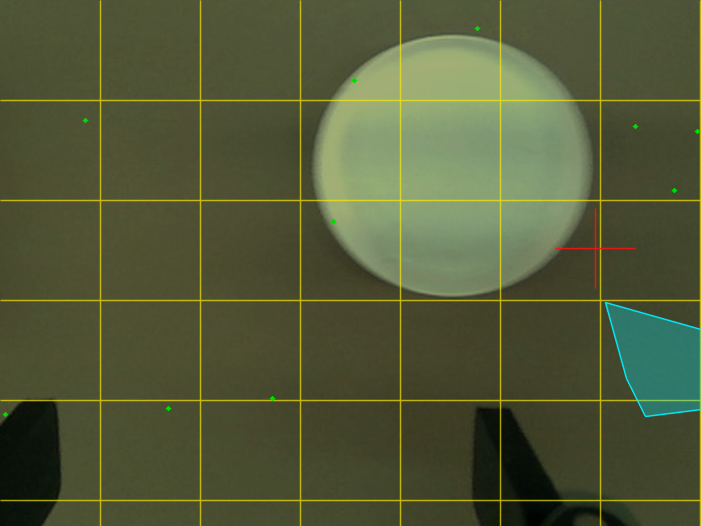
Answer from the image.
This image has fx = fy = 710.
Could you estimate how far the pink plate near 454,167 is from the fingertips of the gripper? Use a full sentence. The separation between the fingertips and the pink plate near 454,167 measures 0.358 meters.
